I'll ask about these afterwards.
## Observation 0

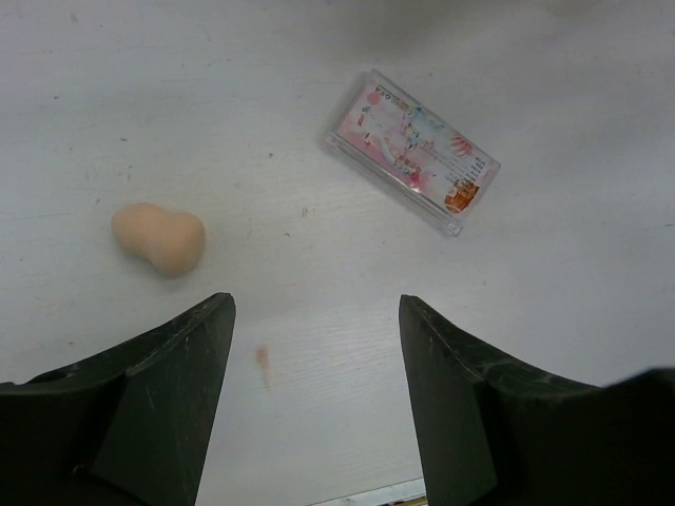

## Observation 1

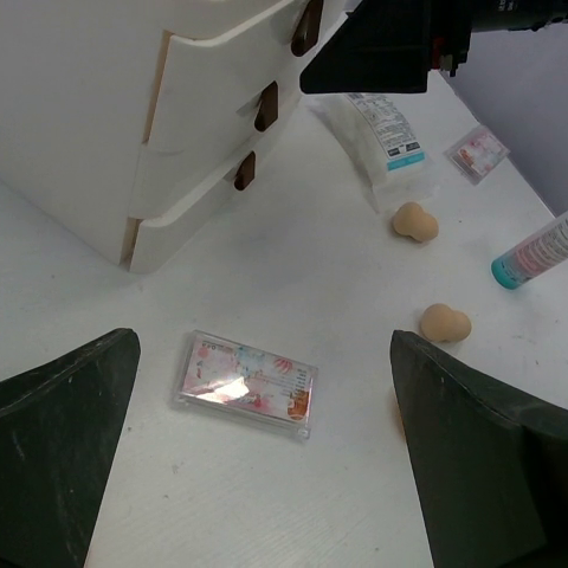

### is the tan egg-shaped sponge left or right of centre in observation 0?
left

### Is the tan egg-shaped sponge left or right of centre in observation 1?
right

